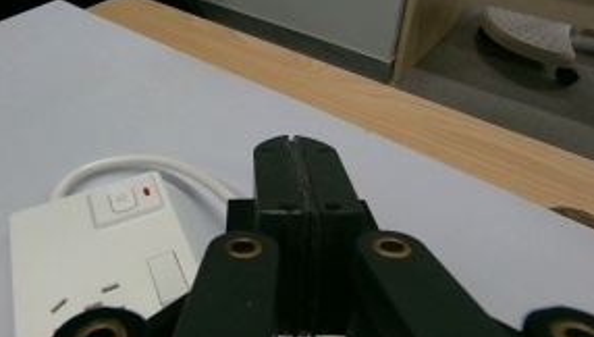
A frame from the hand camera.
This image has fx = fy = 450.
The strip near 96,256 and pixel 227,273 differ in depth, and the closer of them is pixel 227,273.
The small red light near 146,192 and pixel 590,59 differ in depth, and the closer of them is the small red light near 146,192.
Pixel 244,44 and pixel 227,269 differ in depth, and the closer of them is pixel 227,269.
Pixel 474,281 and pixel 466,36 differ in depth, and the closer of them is pixel 474,281.
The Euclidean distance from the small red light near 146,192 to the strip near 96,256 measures 2 inches.
